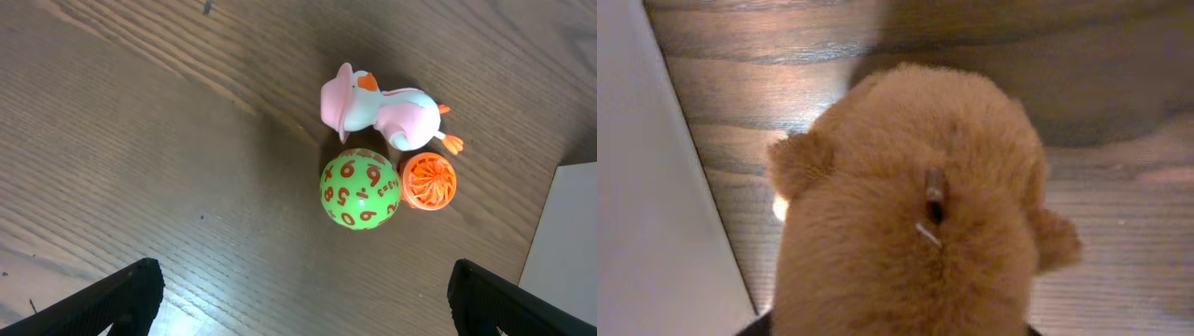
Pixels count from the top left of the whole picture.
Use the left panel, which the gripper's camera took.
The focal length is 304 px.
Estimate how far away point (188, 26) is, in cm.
28.3
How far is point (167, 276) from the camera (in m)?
0.256
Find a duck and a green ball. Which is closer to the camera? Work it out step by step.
Duck: at (377, 107), depth: about 25.3 cm
Green ball: at (361, 189), depth: about 22.0 cm
Comparison: 22.0 < 25.3
Closer to the camera: green ball
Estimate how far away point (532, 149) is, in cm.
31.8
